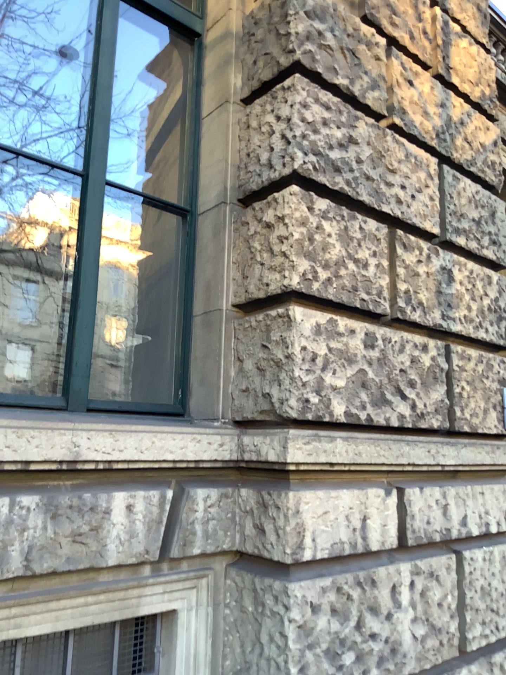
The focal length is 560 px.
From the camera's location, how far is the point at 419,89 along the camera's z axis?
3.09 metres

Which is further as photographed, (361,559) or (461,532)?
(461,532)

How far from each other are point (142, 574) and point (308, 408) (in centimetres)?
86

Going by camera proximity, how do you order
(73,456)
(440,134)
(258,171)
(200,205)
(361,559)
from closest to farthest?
(73,456), (361,559), (258,171), (200,205), (440,134)

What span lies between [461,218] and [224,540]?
218 cm

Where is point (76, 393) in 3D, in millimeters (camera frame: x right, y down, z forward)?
(-703, 251, 2229)

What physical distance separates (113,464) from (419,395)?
146 centimetres

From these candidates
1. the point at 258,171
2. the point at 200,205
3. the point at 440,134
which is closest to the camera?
the point at 258,171

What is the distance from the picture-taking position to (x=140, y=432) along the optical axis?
6.58 feet

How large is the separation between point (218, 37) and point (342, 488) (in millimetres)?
2240

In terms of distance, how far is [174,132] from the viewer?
3641 mm

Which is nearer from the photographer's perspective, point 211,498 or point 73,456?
point 73,456

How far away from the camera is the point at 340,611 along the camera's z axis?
210 centimetres

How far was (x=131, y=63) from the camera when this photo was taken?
4.25 m

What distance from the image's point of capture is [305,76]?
2.45 metres

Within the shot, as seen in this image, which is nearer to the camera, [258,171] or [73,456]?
[73,456]

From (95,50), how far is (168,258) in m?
1.24

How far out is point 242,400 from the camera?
2.31 metres

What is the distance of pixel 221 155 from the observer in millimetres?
2623

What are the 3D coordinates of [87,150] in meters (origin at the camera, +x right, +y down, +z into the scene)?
(-0.71, -0.77, 2.39)

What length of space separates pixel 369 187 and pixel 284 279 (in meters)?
0.73

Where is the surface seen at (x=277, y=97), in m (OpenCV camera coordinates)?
(0.11, -1.04, 2.48)

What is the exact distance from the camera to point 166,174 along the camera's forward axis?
381 cm
